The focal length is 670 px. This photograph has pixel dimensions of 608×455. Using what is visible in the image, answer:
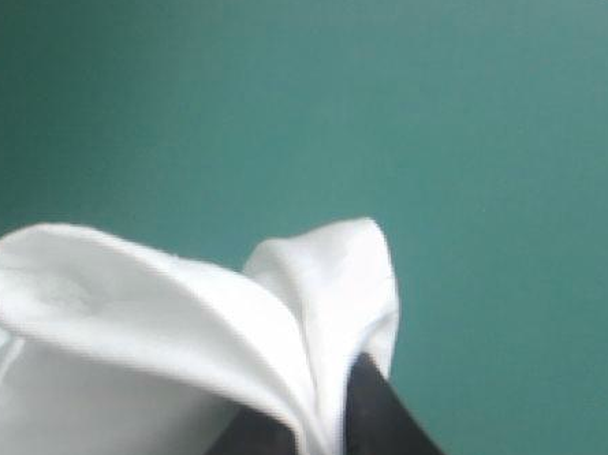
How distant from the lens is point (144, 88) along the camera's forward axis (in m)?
0.304

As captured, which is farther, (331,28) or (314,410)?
(331,28)

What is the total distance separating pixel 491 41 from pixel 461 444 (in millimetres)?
208

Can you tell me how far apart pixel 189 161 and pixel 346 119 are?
7.8cm

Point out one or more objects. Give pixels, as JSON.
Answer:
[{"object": "T-shirt", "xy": [120, 312]}]

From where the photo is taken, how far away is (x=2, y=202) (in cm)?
26.9

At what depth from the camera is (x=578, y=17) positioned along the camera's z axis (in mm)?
376

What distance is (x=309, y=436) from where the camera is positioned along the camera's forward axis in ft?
0.314

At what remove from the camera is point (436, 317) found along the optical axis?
28.4 cm

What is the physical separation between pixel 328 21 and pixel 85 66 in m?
0.121

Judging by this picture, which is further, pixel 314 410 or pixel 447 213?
pixel 447 213

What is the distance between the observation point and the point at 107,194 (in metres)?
0.279

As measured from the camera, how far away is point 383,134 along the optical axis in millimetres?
318

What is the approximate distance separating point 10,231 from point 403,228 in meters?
0.162

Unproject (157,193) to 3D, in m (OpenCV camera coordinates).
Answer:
(-0.061, -0.014, 0.284)

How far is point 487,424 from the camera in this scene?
0.885 ft

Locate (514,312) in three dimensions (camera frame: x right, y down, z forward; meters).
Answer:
(0.091, 0.037, 0.292)
